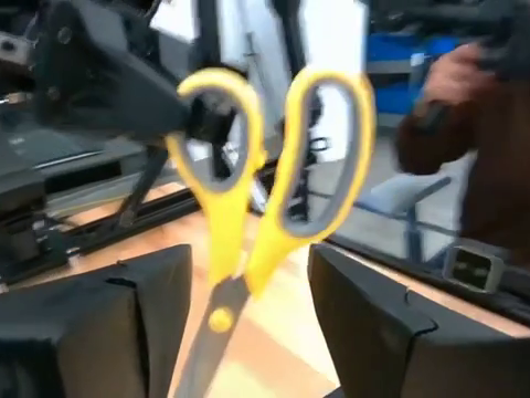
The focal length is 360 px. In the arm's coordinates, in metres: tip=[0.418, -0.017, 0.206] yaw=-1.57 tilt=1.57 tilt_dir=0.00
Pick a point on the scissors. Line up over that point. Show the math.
Scissors: at (284, 236)
Spot straight below the gripper: below the picture
Error right in the picture ~ 0.017 m
Error up in the picture ~ 0.035 m
Picture right, in the arm's axes = (cos(yaw), sin(yaw)) = (cos(-1.57), sin(-1.57)) = (0.001, -1.000)
Picture up, in the arm's axes = (-sin(yaw), cos(yaw)) = (1.000, 0.001)
Move = error right * picture right + error up * picture up = 0.017 * (0.001, -1.000) + 0.035 * (1.000, 0.001) = (0.035, -0.017) m
Goal = tip + move = (0.418, -0.017) + (0.035, -0.017) = (0.453, -0.034) m
Length of the move = sqrt(0.035**2 + (-0.017)**2) = 0.039 m
Lined up to begin with (within 0.02 m)? 0.039 >= 0.02, so no
